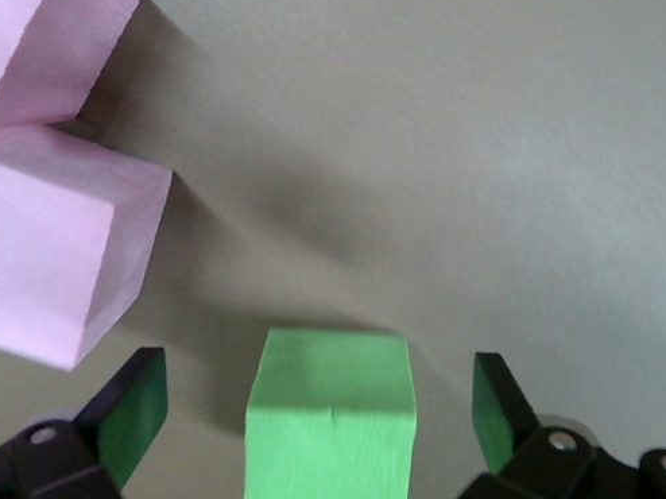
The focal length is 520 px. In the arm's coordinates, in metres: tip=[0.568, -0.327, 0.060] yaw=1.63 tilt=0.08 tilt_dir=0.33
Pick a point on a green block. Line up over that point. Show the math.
Green block: pixel (330, 418)
Spot straight below the gripper: (326, 297)
Offset right in the picture ≈ 0.002 m
Offset up in the picture ≈ -0.020 m
Picture right, in the arm's axes = (cos(yaw), sin(yaw)) = (cos(1.63), sin(1.63)) = (-0.059, 0.998)
Picture up, in the arm's axes = (-sin(yaw), cos(yaw)) = (-0.998, -0.059)
Move = offset right × picture right + offset up × picture up = 0.002 × (-0.059, 0.998) + (-0.020) × (-0.998, -0.059) = (0.020, 0.003) m
New position = tip + move = (0.568, -0.327) + (0.020, 0.003) = (0.588, -0.324) m
Distance to move = √(0.020² + 0.003²) = 0.02022 m
Lined up before moving (within 0.02 m)? 0.02022 ≥ 0.02, so no
